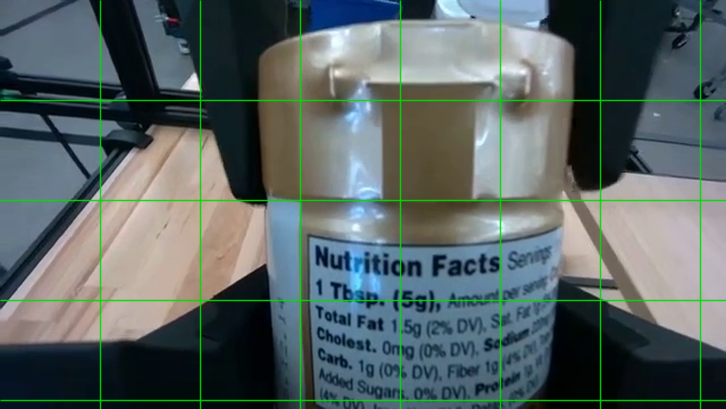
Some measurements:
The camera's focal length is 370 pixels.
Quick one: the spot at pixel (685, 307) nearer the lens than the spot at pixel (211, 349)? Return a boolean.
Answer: False
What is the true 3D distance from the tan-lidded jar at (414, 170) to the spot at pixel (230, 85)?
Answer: 4.2 cm.
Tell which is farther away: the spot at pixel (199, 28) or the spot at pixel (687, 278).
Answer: The spot at pixel (687, 278).
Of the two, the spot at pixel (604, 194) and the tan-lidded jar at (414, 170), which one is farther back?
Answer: The spot at pixel (604, 194).
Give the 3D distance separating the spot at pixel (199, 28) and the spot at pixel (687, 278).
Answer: 29.2 cm.
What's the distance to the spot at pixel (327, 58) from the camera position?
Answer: 5.3 cm.
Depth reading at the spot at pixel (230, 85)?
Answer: 7.1 cm.
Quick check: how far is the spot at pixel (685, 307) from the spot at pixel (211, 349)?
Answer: 26.3 cm.
